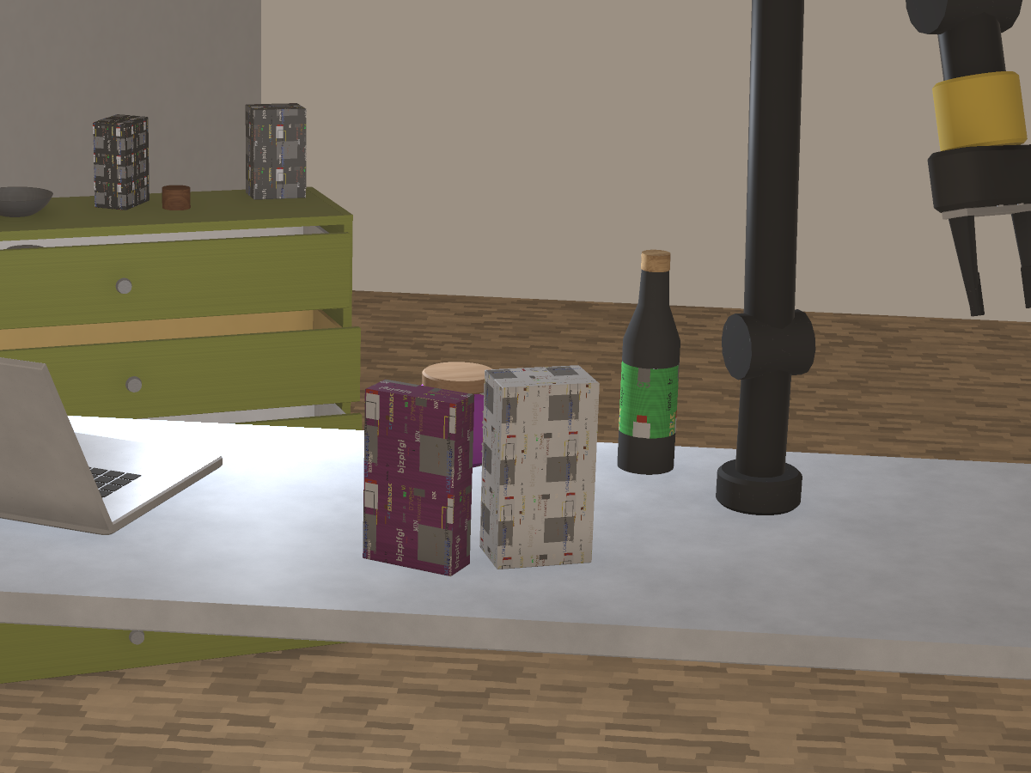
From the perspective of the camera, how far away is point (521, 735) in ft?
12.466

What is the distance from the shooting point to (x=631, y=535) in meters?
2.157

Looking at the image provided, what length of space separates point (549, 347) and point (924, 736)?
2.550 metres

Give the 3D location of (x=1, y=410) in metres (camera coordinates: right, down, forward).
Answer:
(-0.465, 0.022, 2.019)

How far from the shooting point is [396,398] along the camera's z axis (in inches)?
79.36

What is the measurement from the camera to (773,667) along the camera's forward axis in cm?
411.3

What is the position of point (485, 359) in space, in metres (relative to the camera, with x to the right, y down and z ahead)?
(-0.081, -0.074, 6.079)

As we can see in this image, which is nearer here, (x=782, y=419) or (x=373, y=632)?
(x=373, y=632)

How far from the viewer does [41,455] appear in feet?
6.726

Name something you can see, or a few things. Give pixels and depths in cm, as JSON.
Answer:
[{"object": "box", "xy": [539, 466], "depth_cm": 203.9}]

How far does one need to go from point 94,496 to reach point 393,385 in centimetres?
29.9

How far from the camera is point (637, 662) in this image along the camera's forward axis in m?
4.116

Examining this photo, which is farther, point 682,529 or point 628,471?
point 628,471

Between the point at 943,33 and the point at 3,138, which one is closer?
the point at 943,33

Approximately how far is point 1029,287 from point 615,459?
0.638m

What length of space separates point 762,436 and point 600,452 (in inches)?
9.61

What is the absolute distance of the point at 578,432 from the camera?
2.041 metres

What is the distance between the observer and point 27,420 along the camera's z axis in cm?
201.6
